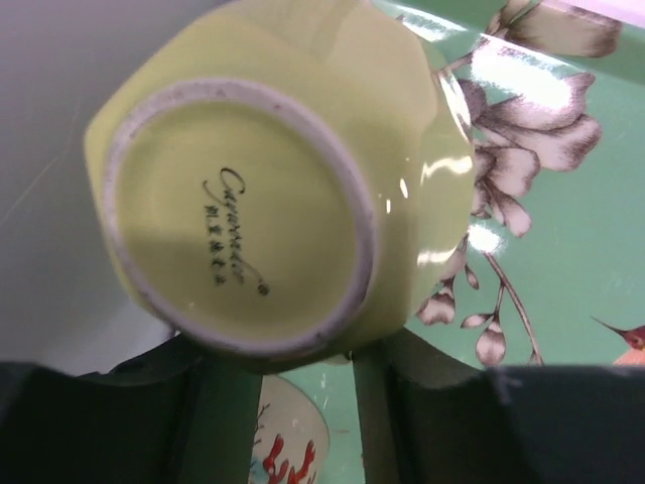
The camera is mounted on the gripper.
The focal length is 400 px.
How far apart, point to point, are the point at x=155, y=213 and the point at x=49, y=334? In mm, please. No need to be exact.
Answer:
79
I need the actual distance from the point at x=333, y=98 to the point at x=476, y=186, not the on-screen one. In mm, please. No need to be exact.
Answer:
109
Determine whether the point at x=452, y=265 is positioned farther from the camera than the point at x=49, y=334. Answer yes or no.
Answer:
yes
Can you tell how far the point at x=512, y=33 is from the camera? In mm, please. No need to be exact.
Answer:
133
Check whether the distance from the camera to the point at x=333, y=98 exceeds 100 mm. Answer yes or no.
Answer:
no
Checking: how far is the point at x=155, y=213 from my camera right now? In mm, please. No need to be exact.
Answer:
77
